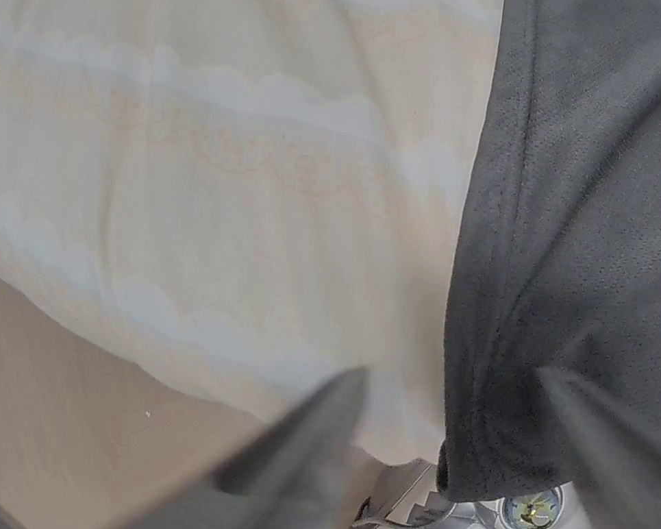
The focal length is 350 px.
[request] What is the Euclidean distance between the surface at (211, 341) and the surface at (574, 187), in metres? Return JSON.
[reply] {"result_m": 0.122}
[request] How far into the scene is the surface at (380, 286), counting from the camera, in metres? Return JSON.
[reply] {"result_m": 0.103}
[request] Need depth of the surface at (162, 360) from the camera. (in metres) Return JSON.
[reply] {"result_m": 0.123}
[request] The surface at (574, 187) is how far from the camera, in metres? Return JSON.
[reply] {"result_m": 0.092}
[request] need distance the surface at (384, 102) to the surface at (162, 360)
(in metres) Return JSON.
[reply] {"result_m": 0.116}
[request] The surface at (384, 102) is less than 0.2 m from camera, true? Return JSON.
[reply] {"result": true}
[request] From this vantage point, how far off is the surface at (211, 341), in metres? Return JSON.
[reply] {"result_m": 0.111}
